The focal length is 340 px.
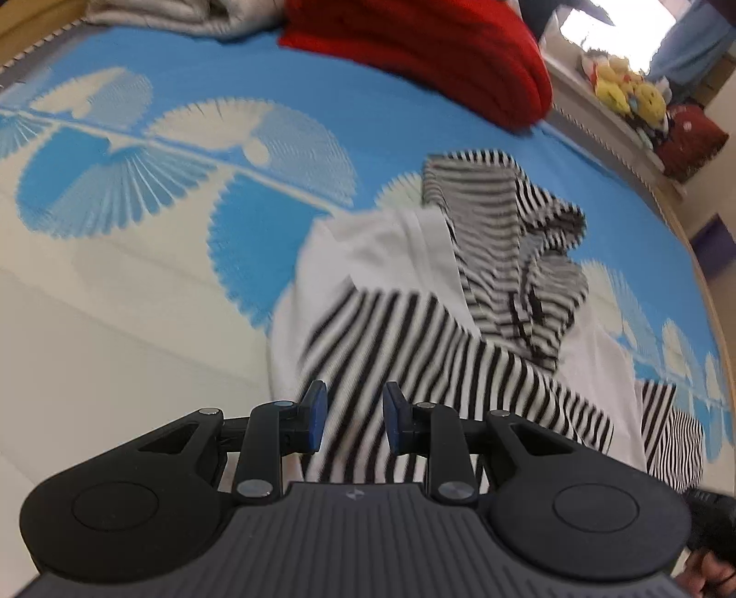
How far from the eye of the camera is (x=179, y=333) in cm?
24.2

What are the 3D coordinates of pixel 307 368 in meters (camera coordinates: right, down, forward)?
(-0.039, 0.048, 0.261)

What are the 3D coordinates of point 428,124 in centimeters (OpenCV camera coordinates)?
(11.9, -30.4, 50.3)

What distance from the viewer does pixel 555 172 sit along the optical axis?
59.2cm

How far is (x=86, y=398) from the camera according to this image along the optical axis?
0.632ft

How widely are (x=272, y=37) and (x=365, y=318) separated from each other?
0.633m

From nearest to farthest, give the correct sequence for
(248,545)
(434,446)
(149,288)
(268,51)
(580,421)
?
(248,545) → (434,446) → (149,288) → (580,421) → (268,51)

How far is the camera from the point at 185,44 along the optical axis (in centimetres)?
44.1

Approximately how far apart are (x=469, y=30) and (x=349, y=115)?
296 mm

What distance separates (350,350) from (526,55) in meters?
0.625

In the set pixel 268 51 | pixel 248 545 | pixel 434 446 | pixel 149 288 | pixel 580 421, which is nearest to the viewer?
pixel 248 545

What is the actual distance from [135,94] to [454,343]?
53.9cm

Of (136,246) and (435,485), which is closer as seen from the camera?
(435,485)

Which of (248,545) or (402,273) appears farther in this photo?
(402,273)

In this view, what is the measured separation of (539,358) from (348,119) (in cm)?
40.2

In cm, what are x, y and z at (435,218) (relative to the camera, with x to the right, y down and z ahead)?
(7.9, -8.9, 33.2)

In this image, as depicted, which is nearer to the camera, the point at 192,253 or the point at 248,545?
the point at 248,545

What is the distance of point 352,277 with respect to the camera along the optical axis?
0.305 metres

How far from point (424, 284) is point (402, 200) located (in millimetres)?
122

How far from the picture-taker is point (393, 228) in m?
0.330

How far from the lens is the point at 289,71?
468 millimetres

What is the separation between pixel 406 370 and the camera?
281 mm

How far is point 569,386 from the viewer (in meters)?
0.330
